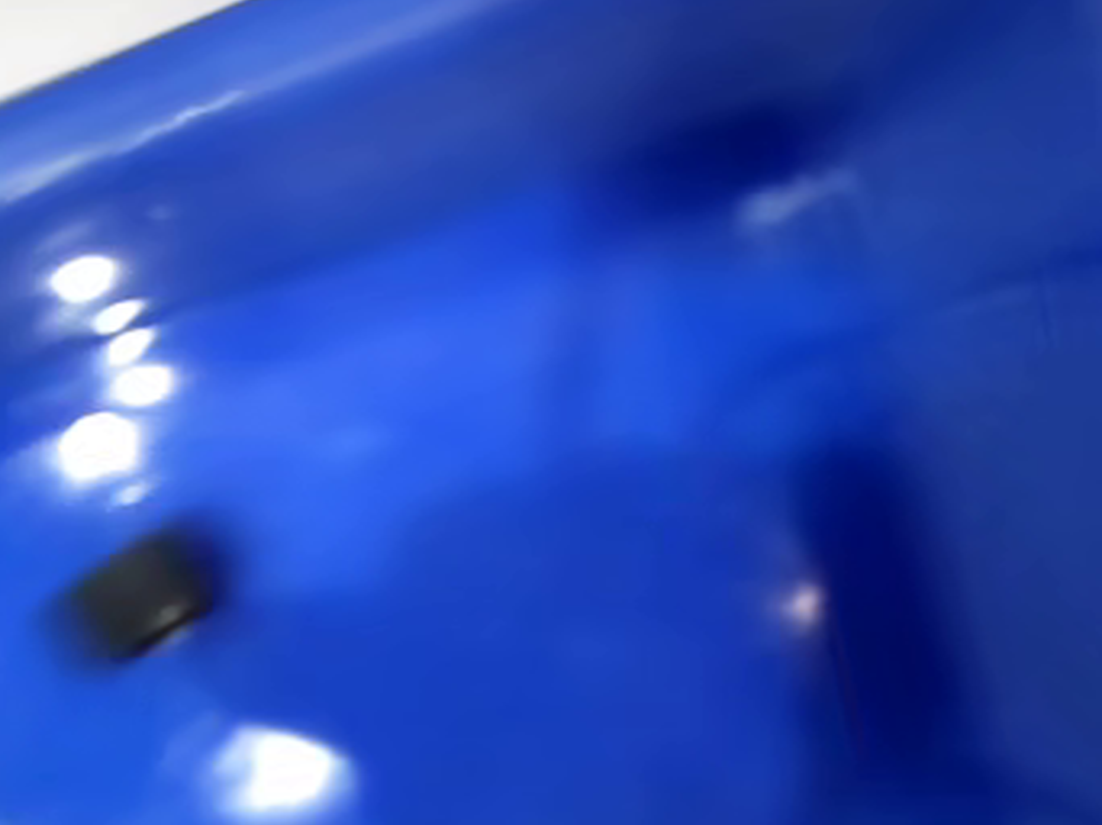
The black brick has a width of 13 mm.
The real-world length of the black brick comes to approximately 23 mm.
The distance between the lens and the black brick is 148 mm.
